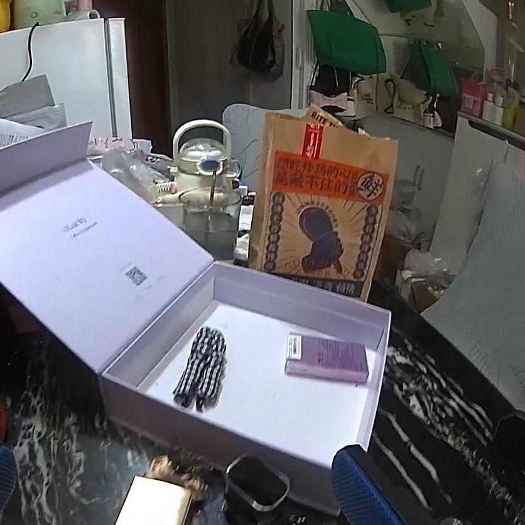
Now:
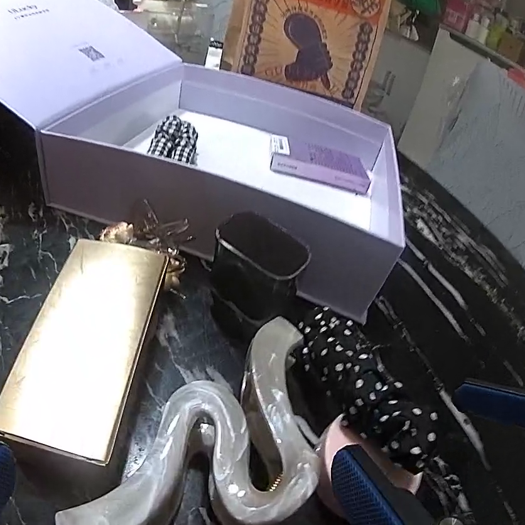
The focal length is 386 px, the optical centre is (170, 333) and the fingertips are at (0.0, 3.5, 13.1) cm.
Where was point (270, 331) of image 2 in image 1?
out of view
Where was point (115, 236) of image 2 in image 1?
[159, 471]
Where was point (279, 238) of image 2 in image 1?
[268, 477]
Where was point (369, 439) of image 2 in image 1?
out of view
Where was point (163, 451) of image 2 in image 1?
out of view
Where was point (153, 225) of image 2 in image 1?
[186, 456]
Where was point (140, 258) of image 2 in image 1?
[174, 496]
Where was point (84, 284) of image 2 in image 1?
[139, 514]
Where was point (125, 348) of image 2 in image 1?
out of view
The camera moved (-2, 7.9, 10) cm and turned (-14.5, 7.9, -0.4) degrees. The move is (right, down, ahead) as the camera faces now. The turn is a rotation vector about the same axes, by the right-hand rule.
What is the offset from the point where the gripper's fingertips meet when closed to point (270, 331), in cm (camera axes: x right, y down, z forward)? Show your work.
Same point in image 1: out of view, so can't triangulate
Depth by eye ~ 15.8 cm
Right of the camera = (x - centre x) * depth / focal length = (270 - 170) * 15.8 / 386 = 4.1 cm
Down from the camera = (y - centre y) * depth / focal length = (331 - 333) * 15.8 / 386 = -0.1 cm
From the fingertips = (right, down, depth) - fingertips = (4.1, -0.1, 15.8) - (0.0, 3.5, 13.1) = (4.1, -3.6, 2.7) cm
Would closing now pinch that exact spot? no
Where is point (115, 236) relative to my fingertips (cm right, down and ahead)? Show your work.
Same point in image 1: (159, 471)
Lens distortion: too large to triangulate
Depth by eye ~ 18.9 cm
Right of the camera ~ -2.7 cm
Down from the camera ~ -4.9 cm
From the fingertips = (right, down, depth) - fingertips = (-2.7, -4.9, 18.9) - (0.0, 3.5, 13.1) = (-2.7, -8.4, 5.8) cm
Would closing now pinch that exact spot? no
